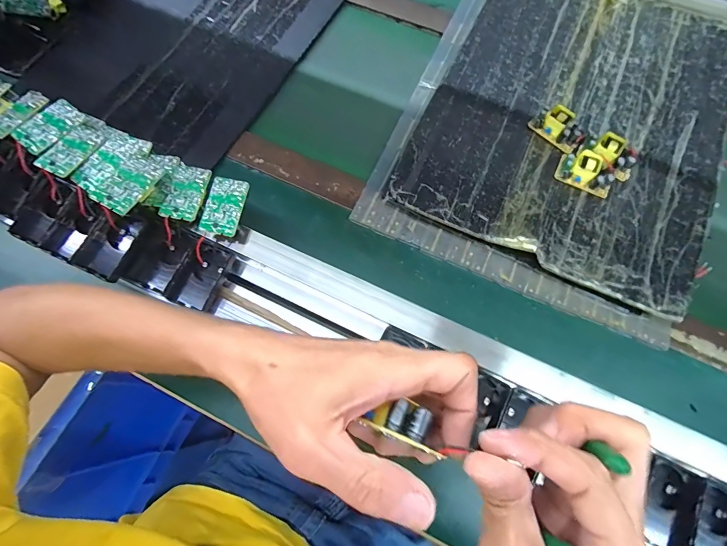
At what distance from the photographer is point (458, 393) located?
196 millimetres

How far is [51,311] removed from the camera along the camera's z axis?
25.3 centimetres

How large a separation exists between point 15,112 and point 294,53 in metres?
0.358

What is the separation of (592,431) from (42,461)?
0.549m

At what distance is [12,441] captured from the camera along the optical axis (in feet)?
0.767

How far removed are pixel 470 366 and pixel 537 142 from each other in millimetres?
379

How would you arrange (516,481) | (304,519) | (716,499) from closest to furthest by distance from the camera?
(516,481) → (716,499) → (304,519)

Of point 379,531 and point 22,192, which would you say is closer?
point 22,192

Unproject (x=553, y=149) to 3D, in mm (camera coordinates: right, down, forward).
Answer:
(241, -157, 457)

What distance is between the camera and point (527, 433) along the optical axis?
6.59 inches

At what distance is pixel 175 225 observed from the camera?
38.4 centimetres

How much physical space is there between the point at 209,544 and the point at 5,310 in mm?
320

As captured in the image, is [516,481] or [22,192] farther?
[22,192]

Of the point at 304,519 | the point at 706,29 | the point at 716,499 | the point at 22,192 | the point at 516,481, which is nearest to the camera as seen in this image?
the point at 516,481

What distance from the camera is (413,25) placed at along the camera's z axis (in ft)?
1.951

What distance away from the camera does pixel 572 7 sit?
537mm

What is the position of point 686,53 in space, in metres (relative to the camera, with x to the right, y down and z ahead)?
(0.455, -0.309, 0.509)

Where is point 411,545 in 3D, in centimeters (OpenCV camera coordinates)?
(6.3, 35.6, 47.1)

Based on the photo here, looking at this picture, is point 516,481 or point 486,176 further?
point 486,176

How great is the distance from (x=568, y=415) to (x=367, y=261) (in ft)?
1.019

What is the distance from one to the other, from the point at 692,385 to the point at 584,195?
24.3 cm

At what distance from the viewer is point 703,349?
41.4 centimetres

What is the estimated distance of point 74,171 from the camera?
365mm
